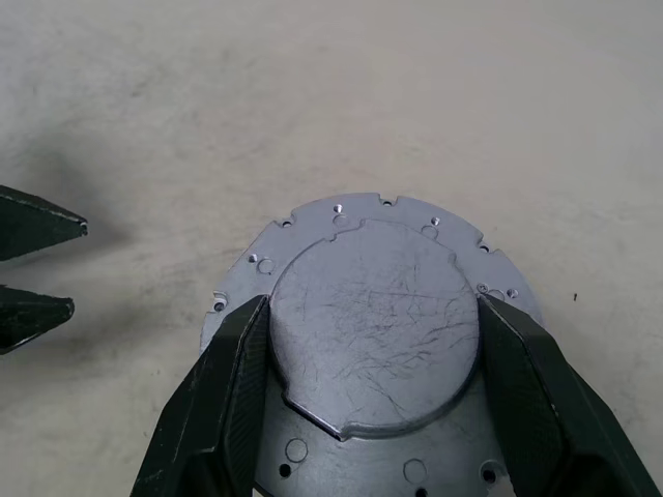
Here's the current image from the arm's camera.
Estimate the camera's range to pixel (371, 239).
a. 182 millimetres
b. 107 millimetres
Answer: b
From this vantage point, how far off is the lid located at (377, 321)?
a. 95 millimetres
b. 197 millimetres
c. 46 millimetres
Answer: a
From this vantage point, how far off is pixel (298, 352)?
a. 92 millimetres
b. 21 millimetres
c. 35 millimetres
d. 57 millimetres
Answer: a
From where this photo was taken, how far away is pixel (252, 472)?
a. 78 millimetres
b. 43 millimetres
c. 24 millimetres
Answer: a
